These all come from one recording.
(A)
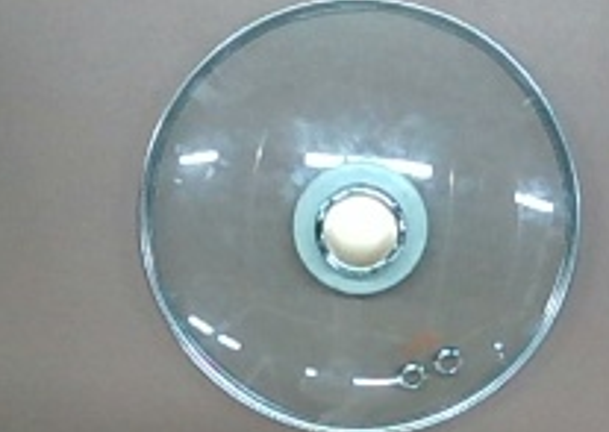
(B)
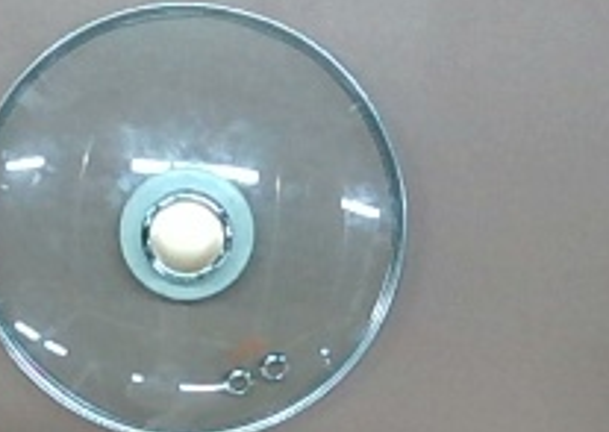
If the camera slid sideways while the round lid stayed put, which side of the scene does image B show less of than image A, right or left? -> left
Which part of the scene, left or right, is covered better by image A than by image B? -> left
